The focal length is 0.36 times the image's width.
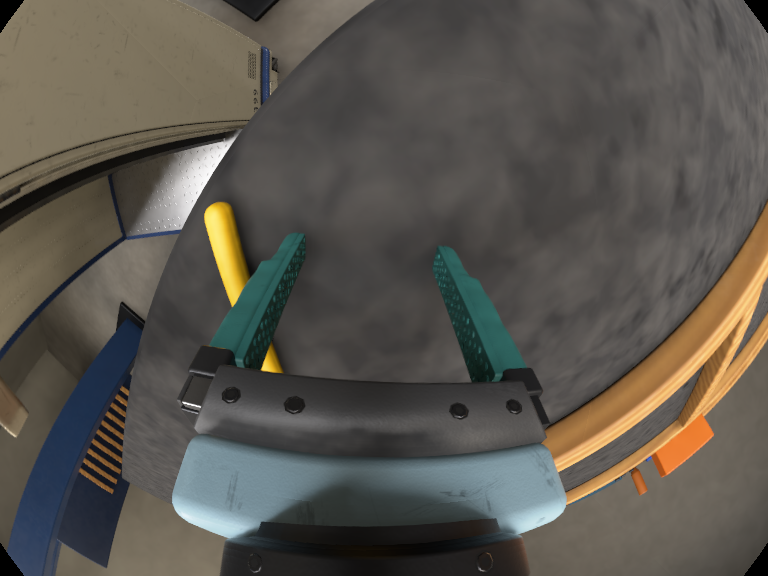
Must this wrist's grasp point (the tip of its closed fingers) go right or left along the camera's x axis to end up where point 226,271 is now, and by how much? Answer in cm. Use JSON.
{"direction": "left", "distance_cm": 8.7}

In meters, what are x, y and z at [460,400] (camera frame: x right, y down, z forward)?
(0.018, 0.027, 0.061)

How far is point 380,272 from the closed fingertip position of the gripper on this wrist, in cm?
1.6

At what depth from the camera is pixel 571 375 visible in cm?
25.8

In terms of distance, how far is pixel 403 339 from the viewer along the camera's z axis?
0.21 meters

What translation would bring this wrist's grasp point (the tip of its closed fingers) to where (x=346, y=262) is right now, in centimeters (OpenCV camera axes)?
(-1.5, 0.7, 0.4)

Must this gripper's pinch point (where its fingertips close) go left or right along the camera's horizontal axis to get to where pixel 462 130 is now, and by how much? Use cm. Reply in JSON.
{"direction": "right", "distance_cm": 5.0}

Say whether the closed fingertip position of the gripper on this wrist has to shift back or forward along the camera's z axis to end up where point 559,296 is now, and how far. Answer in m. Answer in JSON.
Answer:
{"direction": "forward", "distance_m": 0.026}

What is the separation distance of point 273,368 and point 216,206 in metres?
0.13

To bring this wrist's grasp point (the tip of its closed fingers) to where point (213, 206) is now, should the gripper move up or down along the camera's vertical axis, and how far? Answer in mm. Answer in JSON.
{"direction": "up", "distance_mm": 24}

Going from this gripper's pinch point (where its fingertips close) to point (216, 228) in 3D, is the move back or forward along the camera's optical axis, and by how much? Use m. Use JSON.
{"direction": "back", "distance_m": 0.032}

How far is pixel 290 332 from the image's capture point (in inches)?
7.87

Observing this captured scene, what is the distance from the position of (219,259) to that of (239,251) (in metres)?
0.01

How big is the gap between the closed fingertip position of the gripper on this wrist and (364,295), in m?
0.03

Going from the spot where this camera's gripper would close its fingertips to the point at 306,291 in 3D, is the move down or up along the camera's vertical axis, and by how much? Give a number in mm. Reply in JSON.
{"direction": "down", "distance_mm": 25}

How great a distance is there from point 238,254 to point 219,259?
12 millimetres

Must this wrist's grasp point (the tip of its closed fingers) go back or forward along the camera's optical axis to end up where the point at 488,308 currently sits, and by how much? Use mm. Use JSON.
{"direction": "back", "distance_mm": 54}

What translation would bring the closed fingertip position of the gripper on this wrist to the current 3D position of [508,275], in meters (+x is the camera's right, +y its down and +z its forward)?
(0.095, 0.014, 0.014)

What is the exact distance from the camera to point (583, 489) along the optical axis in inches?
29.58

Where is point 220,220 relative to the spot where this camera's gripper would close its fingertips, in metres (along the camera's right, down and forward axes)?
(-0.083, -0.015, -0.033)
